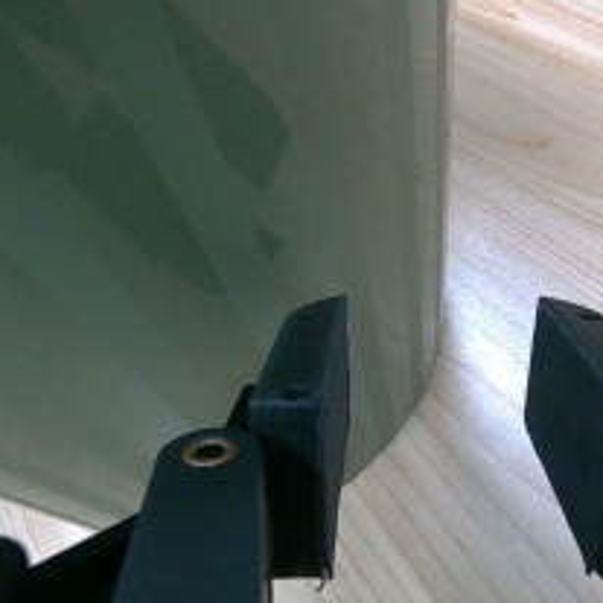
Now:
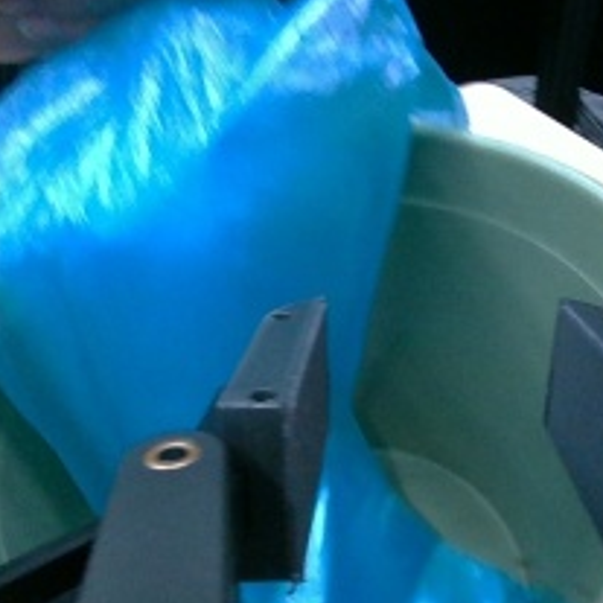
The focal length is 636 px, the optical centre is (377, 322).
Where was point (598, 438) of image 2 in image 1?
on the gripper
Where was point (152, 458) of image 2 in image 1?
on the gripper
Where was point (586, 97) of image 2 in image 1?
out of view
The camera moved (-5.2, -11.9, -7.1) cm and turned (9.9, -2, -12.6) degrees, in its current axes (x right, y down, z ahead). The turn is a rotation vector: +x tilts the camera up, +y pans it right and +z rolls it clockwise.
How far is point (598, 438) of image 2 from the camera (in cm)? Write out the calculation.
Same point in image 1: it moves with the camera, so can't triangulate
Depth by eye ≈ 8.7 cm
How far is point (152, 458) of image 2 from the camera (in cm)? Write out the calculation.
Same point in image 1: it moves with the camera, so can't triangulate
Depth by eye ≈ 6.4 cm
